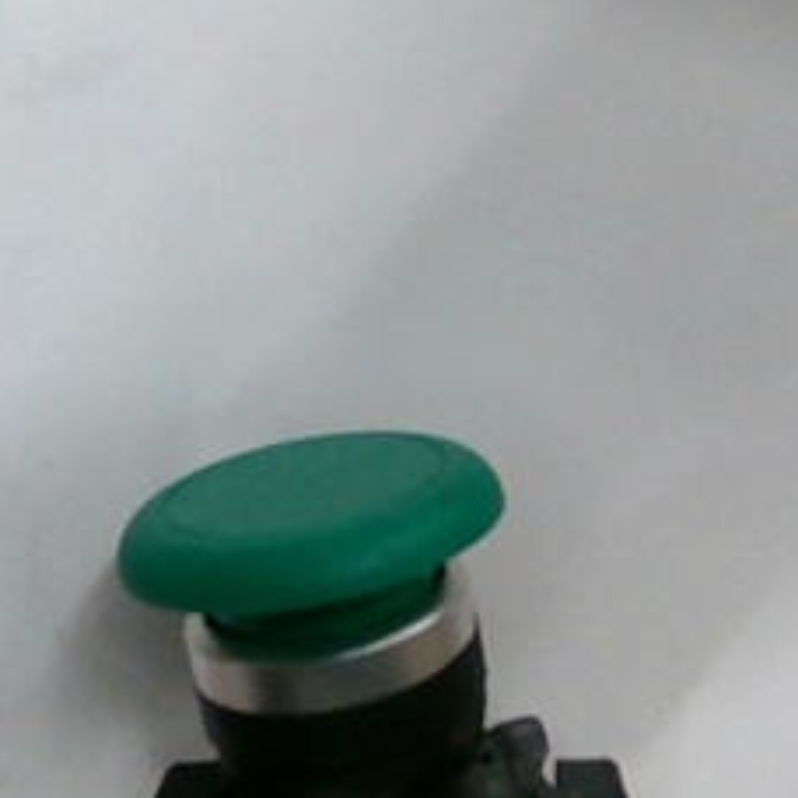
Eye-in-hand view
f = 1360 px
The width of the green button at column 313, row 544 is 36 mm.
